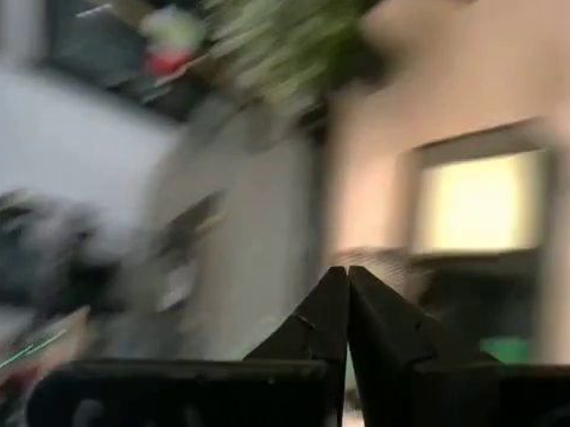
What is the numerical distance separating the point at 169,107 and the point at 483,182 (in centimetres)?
417.2

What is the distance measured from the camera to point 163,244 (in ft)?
12.17

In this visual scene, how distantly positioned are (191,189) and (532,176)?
362.0 cm

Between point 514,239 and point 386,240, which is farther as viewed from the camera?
point 386,240

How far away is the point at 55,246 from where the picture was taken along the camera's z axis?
306.9cm

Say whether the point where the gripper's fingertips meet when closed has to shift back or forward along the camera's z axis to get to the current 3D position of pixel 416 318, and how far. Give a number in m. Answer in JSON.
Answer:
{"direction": "back", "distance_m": 0.038}

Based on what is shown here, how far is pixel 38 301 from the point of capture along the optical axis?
111.45 inches

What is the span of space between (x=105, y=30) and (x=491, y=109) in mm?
3990

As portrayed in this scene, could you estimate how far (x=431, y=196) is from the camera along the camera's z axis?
0.34 meters

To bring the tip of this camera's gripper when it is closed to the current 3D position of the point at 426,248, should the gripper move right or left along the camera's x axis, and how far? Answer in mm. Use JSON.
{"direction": "right", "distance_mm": 105}

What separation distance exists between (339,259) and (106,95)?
13.024 feet

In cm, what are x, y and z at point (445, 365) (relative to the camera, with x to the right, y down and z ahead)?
(2.3, 2.2, 5.3)

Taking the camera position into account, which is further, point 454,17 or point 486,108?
point 454,17

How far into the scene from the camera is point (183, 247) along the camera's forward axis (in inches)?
133.01

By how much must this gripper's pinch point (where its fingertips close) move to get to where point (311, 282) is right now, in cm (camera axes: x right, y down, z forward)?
(1.5, 6.3, 34.8)

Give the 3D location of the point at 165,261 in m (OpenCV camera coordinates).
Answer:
(-1.015, 0.413, 3.364)

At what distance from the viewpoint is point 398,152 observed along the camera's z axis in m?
0.41

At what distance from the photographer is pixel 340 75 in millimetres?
439

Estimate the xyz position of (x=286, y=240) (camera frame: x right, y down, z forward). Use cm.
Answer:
(1.4, 14.4, 208.0)

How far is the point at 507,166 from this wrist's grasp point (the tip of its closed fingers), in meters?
0.24

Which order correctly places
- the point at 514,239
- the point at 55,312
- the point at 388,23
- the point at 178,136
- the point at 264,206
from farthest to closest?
the point at 178,136, the point at 55,312, the point at 264,206, the point at 388,23, the point at 514,239

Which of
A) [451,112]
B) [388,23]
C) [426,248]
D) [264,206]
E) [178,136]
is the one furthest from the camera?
[178,136]

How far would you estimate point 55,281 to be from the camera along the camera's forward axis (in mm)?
2937

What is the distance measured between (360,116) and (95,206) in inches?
151.51

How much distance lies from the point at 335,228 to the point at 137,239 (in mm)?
3441

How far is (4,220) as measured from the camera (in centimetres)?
297.1

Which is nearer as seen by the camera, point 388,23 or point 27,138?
point 388,23
